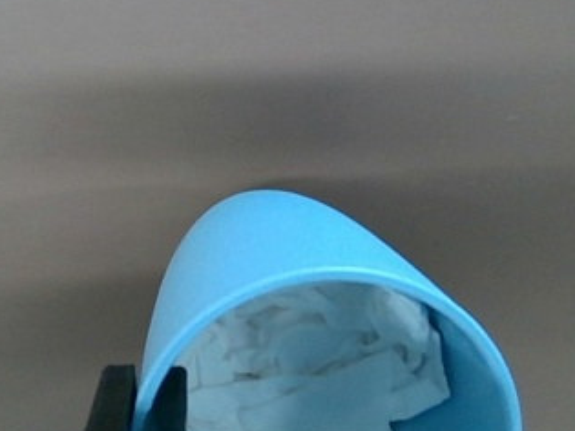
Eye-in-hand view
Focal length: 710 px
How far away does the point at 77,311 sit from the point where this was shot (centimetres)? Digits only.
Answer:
27
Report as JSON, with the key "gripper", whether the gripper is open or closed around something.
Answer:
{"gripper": "closed around something"}
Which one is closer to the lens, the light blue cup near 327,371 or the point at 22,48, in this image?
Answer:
light blue cup near 327,371
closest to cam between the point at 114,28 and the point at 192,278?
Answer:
point at 192,278
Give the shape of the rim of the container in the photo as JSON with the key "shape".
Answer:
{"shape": "round"}
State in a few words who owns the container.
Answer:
Can't tell from the photo.
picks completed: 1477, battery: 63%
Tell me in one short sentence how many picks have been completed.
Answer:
1477 picks have been completed.
